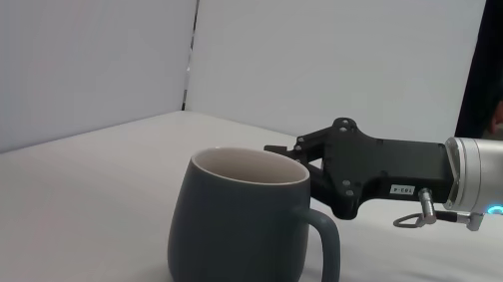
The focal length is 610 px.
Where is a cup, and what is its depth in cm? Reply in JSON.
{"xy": [243, 217], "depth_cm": 37.4}
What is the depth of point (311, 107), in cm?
88.3
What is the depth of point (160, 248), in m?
0.46
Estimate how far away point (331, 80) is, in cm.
87.0
